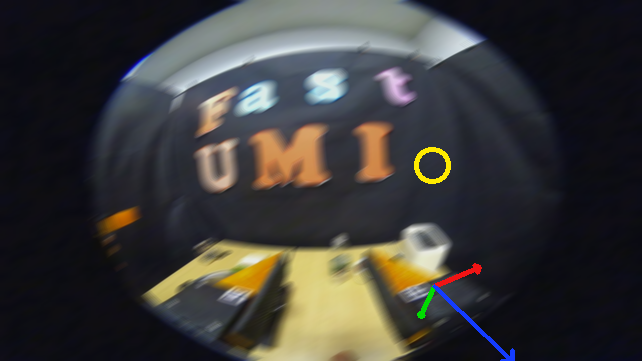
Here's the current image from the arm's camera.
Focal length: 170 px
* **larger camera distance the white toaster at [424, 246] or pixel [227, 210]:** Pixel [227, 210]
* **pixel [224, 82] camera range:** 72.7 centimeters
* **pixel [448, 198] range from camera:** 72.9 centimeters
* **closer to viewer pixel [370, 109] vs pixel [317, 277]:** Pixel [317, 277]
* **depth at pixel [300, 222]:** 83.7 centimeters
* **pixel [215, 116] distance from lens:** 76.5 centimeters
